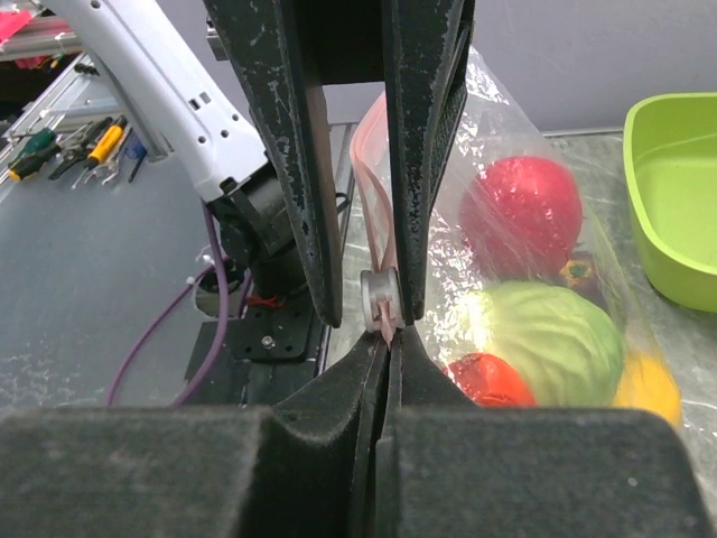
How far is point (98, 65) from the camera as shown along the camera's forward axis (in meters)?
0.399

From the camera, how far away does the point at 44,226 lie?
2.238 ft

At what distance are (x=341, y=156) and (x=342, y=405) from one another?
2.027 feet

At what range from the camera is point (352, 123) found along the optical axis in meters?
0.724

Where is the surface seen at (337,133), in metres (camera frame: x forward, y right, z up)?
(0.713, -0.029, 0.196)

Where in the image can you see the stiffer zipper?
(361, 159)

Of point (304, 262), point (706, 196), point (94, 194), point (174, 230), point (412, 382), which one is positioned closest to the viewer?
point (412, 382)

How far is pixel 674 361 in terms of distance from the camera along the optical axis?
15.44 inches

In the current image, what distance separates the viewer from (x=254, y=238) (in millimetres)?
425

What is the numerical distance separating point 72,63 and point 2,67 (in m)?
0.306

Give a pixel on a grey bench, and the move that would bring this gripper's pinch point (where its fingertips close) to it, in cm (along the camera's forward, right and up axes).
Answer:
[40, 290], offset (45.0, -37.4, -0.7)

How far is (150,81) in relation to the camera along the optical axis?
379mm

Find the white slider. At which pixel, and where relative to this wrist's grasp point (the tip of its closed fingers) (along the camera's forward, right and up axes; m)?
(379, 297), offset (-0.017, -0.005, 0.010)

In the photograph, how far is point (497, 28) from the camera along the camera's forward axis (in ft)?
1.932

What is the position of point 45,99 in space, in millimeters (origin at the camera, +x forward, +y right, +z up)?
(956, -574, 314)

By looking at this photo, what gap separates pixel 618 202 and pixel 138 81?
48.9 centimetres

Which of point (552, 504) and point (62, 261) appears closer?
point (552, 504)

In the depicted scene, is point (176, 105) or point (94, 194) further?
point (94, 194)

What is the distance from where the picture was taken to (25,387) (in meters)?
0.507

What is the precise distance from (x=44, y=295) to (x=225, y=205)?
316 mm
